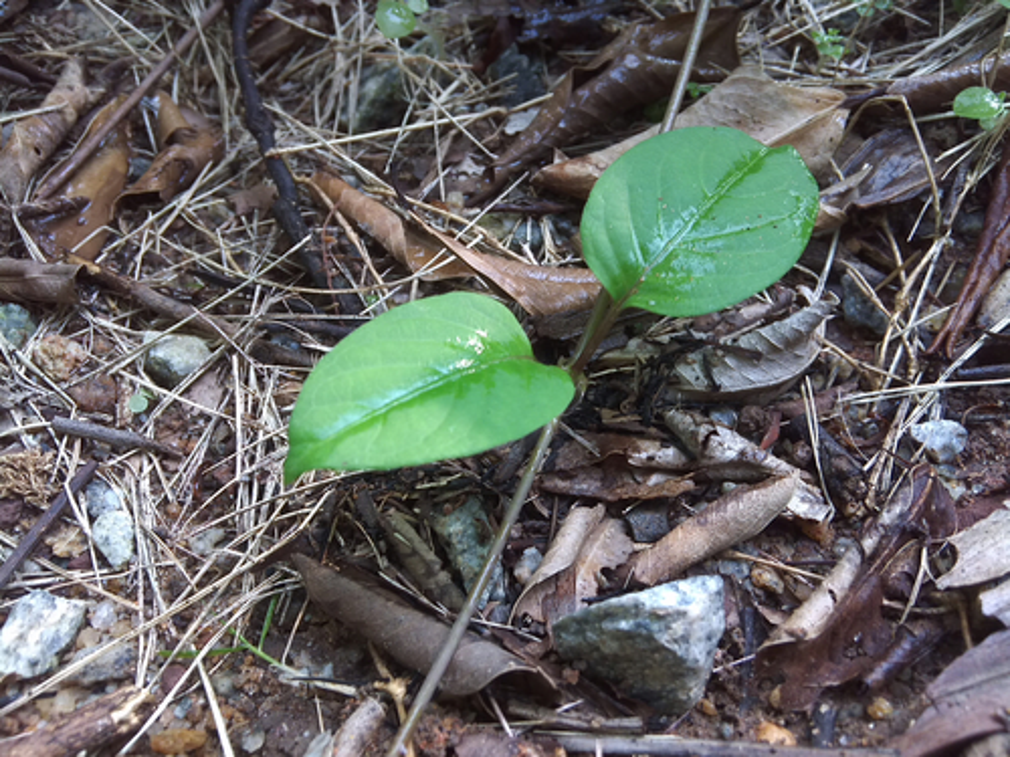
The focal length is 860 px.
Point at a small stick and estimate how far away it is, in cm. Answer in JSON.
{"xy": [112, 437], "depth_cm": 21.1}
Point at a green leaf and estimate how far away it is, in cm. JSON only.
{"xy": [423, 388], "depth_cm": 16.6}
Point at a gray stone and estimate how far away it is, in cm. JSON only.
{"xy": [651, 640], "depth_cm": 16.4}
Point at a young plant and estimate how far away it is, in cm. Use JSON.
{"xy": [483, 354], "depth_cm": 17.7}
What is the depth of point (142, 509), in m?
0.204
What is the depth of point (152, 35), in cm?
29.5
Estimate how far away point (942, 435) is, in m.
0.202
